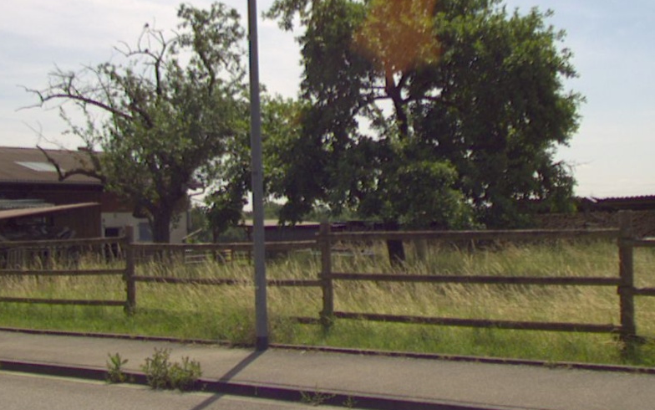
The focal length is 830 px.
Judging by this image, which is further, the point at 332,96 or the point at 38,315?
the point at 332,96

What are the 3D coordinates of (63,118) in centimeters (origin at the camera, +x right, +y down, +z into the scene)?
(-860, -274, 2672)

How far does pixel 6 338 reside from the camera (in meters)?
12.6

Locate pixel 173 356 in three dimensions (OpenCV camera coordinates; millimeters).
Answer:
(-1894, 1796, 10082)

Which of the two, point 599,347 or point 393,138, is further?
point 393,138

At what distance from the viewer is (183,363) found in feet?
31.5

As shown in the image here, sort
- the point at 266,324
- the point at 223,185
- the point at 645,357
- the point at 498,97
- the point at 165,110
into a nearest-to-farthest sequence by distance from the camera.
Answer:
the point at 645,357
the point at 266,324
the point at 498,97
the point at 223,185
the point at 165,110

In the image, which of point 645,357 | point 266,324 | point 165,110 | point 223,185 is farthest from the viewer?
point 165,110

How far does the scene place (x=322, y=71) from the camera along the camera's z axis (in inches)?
787

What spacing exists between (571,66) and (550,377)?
42.5 ft

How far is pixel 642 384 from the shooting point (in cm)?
755

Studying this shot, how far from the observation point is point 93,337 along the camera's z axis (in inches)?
472

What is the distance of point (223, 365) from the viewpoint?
9332mm

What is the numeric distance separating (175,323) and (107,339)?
1.01 m

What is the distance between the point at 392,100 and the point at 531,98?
3876 millimetres

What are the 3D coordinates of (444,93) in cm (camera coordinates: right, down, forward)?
(285, -266, 2092)

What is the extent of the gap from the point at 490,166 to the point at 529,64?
2.28m

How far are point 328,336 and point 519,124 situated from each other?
1194cm

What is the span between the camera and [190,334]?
11.2 meters

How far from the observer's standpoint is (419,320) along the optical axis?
10159mm

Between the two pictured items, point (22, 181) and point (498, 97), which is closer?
point (498, 97)

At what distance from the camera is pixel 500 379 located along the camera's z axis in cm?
797

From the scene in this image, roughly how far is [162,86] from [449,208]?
15090 millimetres
